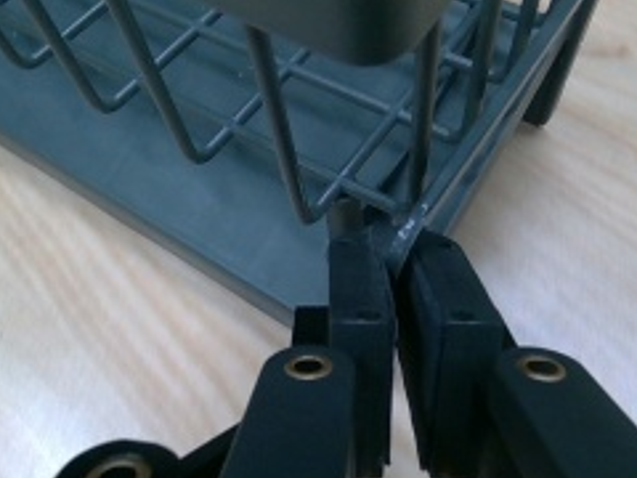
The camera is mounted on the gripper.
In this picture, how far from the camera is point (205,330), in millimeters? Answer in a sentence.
The depth is 150 millimetres.
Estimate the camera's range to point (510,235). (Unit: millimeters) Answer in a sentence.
Its depth is about 155 millimetres.
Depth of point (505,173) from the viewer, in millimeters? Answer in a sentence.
I'd say 164 millimetres.
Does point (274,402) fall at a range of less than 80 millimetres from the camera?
Yes.
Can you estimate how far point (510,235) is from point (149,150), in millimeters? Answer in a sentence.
That's roughly 99 millimetres.
